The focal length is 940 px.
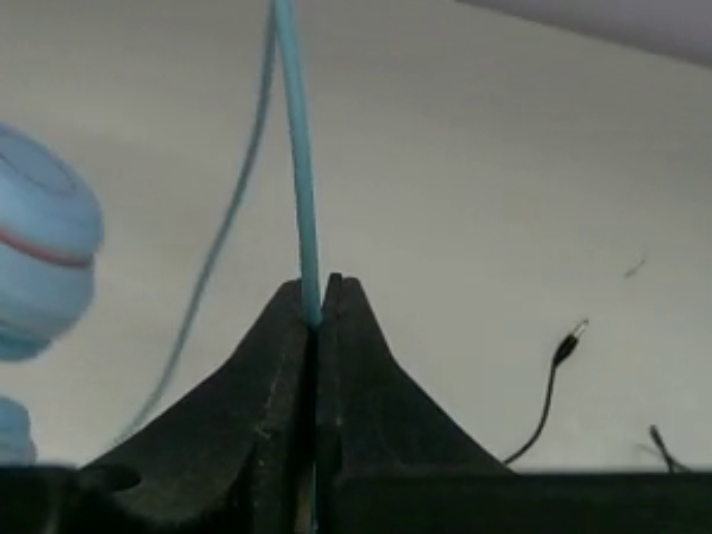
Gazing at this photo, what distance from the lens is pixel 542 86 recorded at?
0.687 metres

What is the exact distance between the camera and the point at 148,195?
66.1 centimetres

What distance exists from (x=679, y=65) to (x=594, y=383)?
26.6cm

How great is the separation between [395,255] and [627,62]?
238 mm

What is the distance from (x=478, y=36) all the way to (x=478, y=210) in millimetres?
160

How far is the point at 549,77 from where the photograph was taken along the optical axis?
2.264ft

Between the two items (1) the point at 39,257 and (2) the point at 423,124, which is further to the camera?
(2) the point at 423,124

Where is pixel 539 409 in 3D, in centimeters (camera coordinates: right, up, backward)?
(10.9, -8.4, -56.8)

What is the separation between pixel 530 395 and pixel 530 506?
55.2 cm

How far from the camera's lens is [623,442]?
554mm

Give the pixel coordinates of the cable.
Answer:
(297,145)

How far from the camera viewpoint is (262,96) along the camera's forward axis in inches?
25.90

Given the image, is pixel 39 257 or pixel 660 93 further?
pixel 660 93

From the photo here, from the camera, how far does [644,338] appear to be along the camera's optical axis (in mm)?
584

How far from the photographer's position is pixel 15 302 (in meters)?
0.279

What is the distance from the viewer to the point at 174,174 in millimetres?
669

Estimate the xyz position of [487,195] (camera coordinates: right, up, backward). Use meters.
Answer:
(0.090, 0.049, -0.643)

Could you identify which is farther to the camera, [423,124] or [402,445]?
[423,124]
